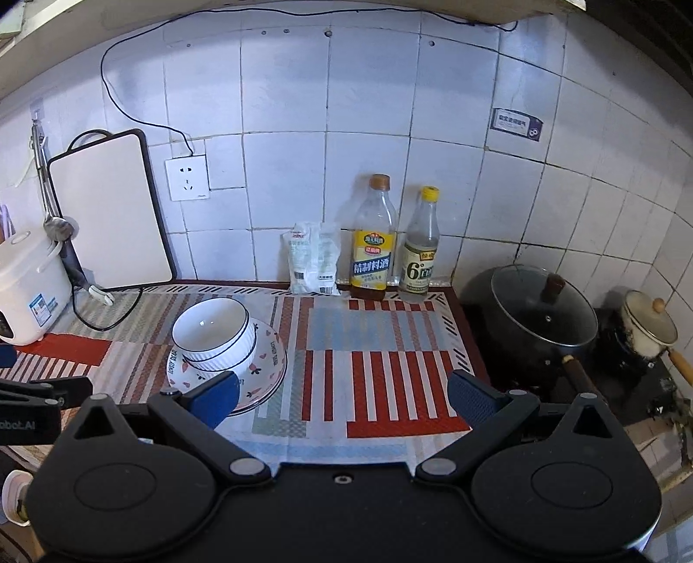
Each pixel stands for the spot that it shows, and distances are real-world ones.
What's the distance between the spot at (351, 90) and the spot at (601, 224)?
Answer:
690 millimeters
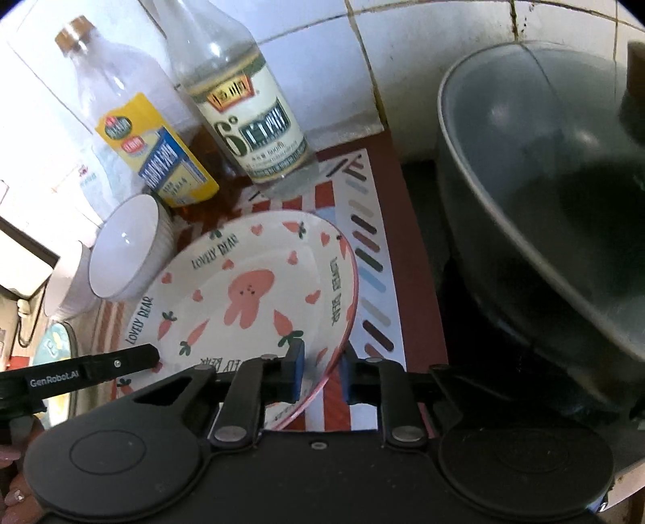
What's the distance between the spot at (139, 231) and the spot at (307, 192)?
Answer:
187 millimeters
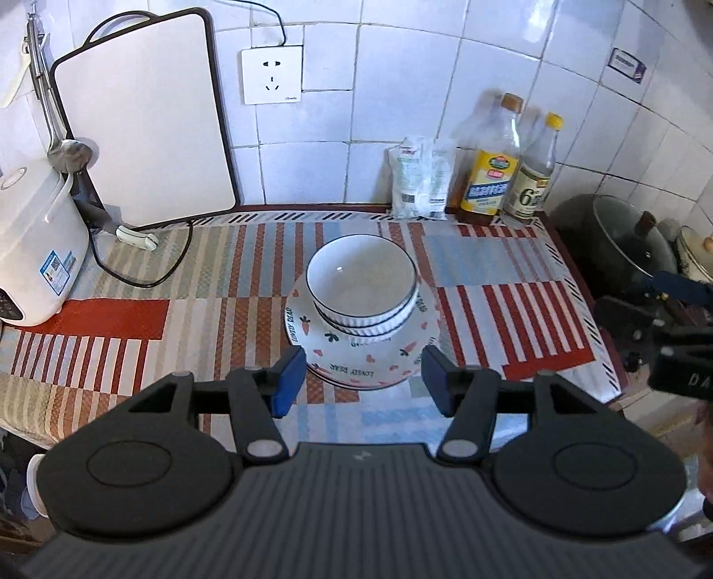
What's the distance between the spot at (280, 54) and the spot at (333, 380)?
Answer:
436 millimeters
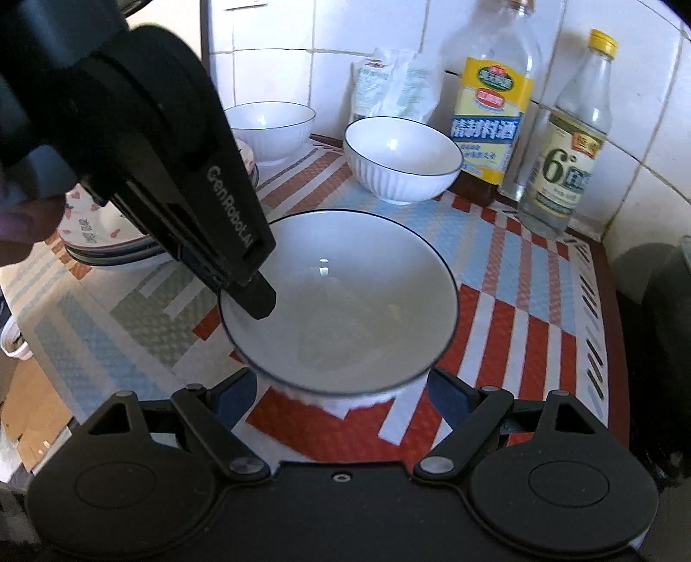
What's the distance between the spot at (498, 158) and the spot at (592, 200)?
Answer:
157 millimeters
